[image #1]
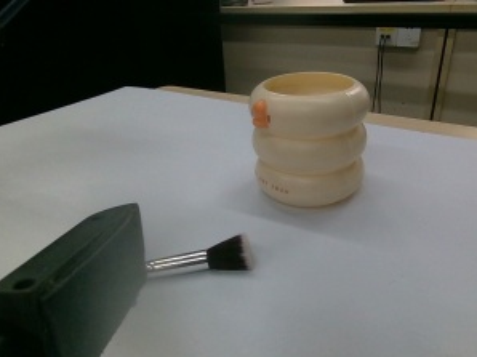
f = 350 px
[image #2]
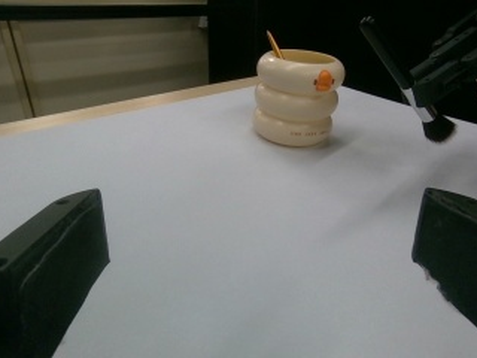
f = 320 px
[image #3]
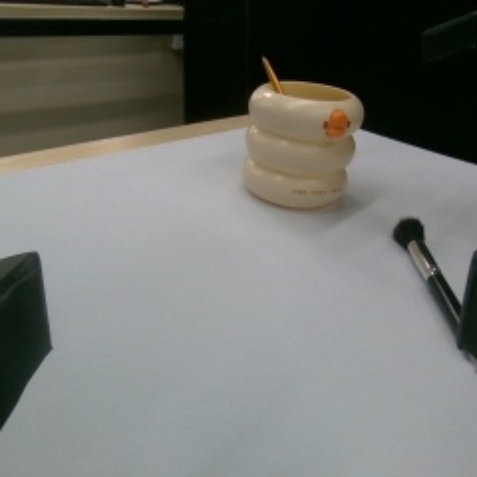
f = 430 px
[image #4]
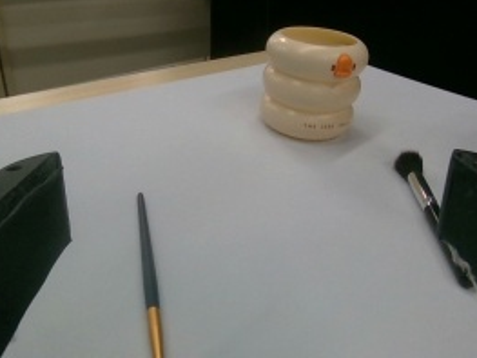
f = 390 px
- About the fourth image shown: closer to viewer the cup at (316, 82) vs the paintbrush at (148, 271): The paintbrush
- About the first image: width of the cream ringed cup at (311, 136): 9.4 centimeters
